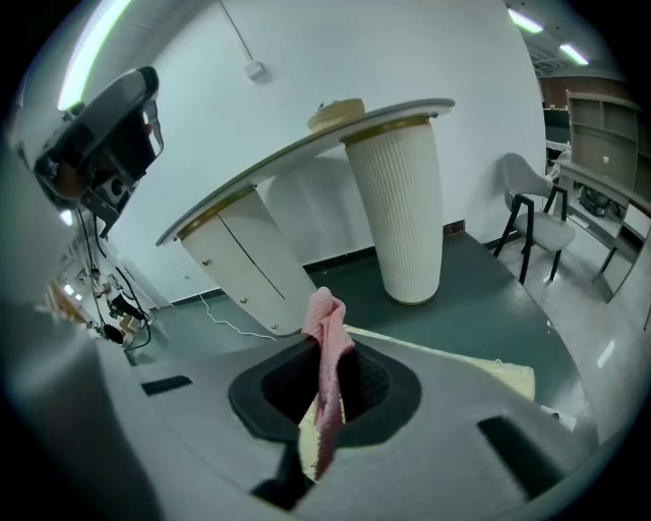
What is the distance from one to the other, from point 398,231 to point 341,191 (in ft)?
1.627

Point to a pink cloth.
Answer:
[326,341]

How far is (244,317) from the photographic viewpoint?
1059mm

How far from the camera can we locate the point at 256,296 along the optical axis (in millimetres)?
611

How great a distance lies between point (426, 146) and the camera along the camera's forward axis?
312 mm

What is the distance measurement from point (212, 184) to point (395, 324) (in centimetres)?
134.8

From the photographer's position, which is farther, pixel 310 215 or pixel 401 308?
pixel 310 215

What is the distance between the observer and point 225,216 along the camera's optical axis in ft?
1.487

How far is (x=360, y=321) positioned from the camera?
72.7 cm

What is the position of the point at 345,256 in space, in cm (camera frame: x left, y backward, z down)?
(-13.3, -110.0, 1.1)

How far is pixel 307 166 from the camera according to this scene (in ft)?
2.557

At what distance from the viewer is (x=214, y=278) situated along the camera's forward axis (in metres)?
0.517

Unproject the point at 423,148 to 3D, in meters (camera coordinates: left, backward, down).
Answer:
(-0.254, -0.313, -0.282)

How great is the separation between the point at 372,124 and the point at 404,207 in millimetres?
242

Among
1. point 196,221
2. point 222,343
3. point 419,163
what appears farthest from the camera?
point 222,343

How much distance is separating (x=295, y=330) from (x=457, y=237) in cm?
119.4

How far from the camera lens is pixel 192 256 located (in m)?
0.469
